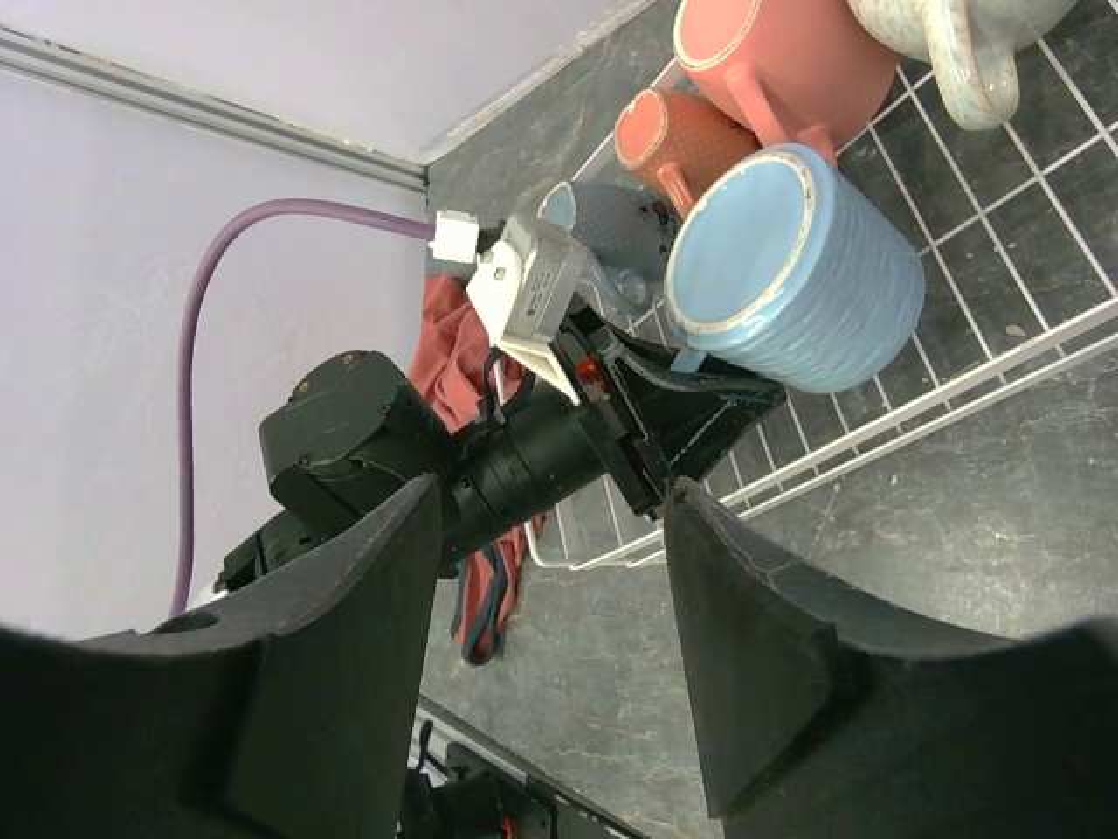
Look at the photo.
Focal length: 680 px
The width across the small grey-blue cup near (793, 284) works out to 115 mm.
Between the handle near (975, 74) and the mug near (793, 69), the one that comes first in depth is the handle.
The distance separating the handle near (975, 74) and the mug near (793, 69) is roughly 84 mm.
